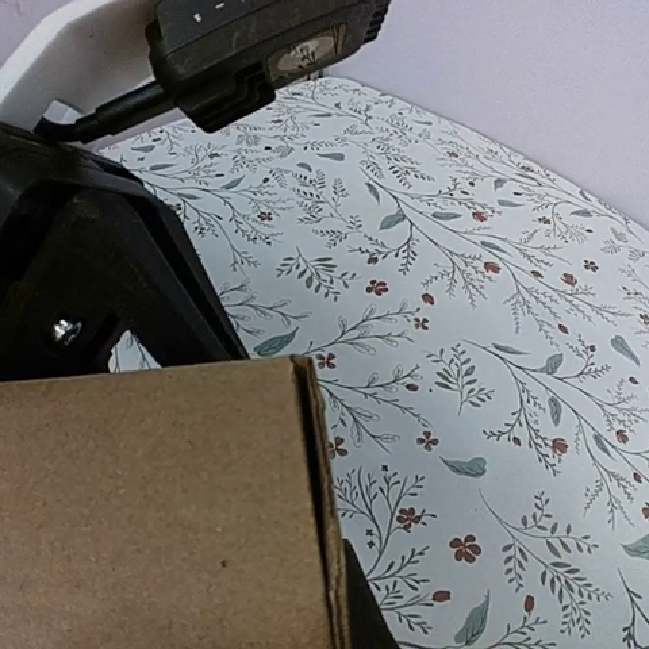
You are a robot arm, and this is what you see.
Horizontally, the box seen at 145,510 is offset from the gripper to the left.
